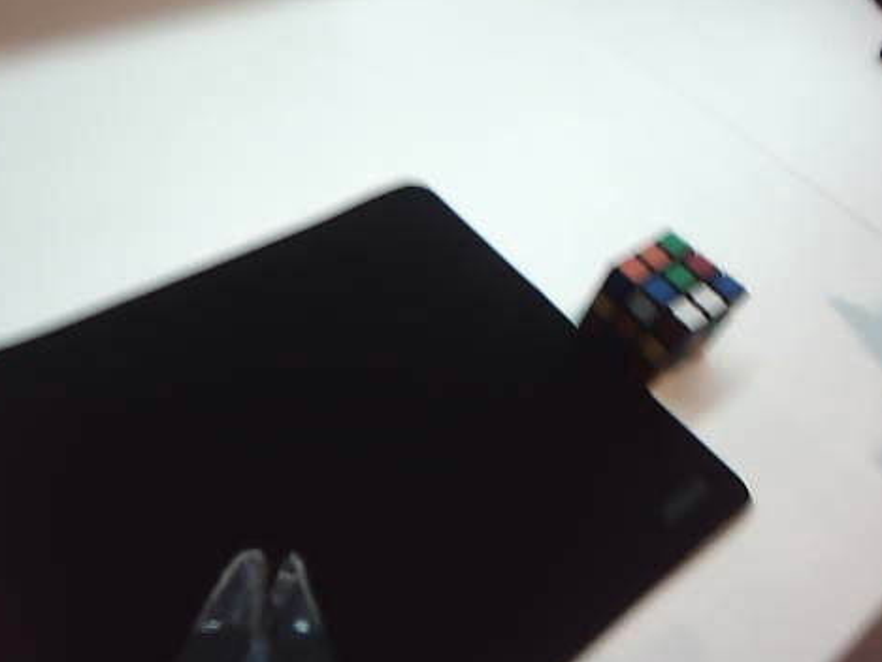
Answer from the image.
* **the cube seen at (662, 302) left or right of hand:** right
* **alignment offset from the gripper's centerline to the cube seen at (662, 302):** 0.173 meters to the right, 0.170 meters down
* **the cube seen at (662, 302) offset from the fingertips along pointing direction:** 0.328 meters
